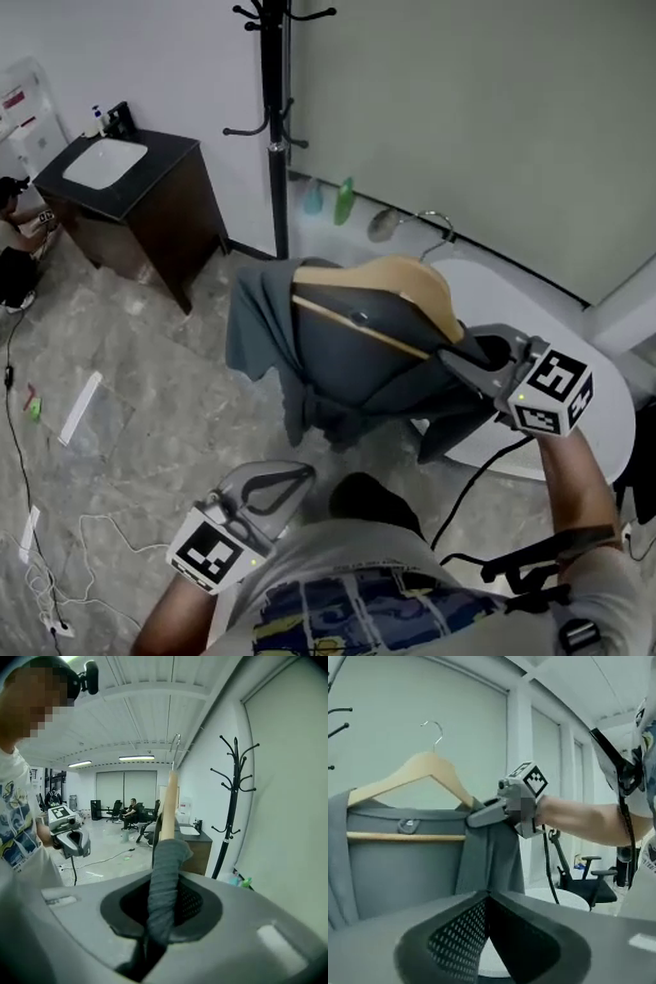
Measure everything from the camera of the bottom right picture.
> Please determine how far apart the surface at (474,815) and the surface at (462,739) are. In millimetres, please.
About 1031 mm, straight-line.
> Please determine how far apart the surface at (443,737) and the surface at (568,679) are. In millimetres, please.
About 1461 mm, straight-line.
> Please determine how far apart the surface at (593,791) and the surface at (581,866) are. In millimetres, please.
About 1075 mm, straight-line.
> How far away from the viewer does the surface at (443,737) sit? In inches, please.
Roughly 40.7 in.
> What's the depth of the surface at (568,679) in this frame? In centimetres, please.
It's 126.0 cm away.
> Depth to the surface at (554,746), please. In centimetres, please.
It's 172.3 cm away.
